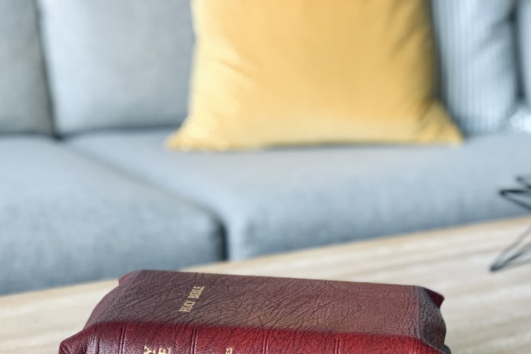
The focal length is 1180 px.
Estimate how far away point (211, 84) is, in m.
1.491
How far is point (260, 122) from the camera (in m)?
1.474
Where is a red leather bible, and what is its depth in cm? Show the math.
Pixel: (262, 344)
Edges: (68, 338), (443, 347)
Size in pixels = √((443 - 68)² + (347 - 338)²) = 375 px
Physical size ≈ 20.3 cm
Distance from the camera = focal length · physical size / size in pixels = 1180 · 20.3 / 375 = 63.9 cm
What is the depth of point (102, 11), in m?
1.578
